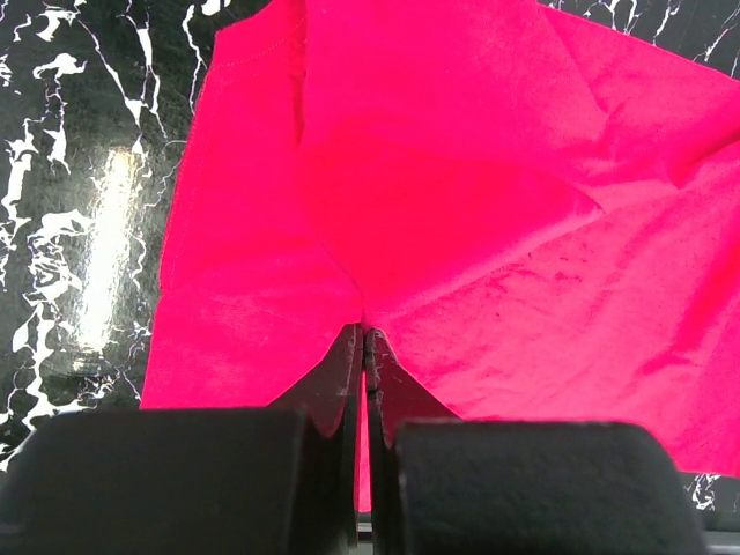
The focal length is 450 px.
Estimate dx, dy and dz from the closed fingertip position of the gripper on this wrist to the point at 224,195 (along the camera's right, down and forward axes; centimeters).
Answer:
(-8.0, -6.7, 10.2)

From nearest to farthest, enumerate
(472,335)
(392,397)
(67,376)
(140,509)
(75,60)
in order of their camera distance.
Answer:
(140,509), (392,397), (75,60), (67,376), (472,335)

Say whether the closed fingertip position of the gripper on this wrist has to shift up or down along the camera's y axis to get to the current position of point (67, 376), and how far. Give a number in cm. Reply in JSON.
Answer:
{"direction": "down", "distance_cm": 3.5}

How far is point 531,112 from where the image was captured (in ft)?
0.933

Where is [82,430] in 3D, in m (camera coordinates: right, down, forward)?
(-0.021, 0.011, 0.033)

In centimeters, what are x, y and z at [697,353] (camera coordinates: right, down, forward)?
(28.3, 6.2, 38.7)

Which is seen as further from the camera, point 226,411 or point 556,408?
point 556,408

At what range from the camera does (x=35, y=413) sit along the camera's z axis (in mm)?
254

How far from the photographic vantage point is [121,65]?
0.739ft

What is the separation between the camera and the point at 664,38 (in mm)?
313

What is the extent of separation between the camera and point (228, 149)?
0.246 meters

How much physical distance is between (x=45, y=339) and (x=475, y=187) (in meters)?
0.264

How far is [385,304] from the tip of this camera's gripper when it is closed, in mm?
139

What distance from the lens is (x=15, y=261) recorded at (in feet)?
0.763

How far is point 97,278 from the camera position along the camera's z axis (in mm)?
246

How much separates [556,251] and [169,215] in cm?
26.0

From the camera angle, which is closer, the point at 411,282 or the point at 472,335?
the point at 411,282

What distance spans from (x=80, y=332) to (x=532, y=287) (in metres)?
0.293

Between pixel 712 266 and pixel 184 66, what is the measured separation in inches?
16.43

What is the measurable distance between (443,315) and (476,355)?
0.044m

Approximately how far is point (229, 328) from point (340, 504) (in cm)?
22.6

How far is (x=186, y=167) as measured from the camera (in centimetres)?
24.5

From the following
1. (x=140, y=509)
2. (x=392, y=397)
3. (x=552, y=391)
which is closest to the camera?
(x=140, y=509)

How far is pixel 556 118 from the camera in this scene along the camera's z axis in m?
0.291

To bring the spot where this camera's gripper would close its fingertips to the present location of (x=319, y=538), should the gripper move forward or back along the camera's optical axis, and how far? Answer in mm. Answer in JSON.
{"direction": "back", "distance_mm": 97}

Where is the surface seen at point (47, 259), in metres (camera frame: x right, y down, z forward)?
(-0.172, -0.012, 0.237)

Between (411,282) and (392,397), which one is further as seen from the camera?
(411,282)
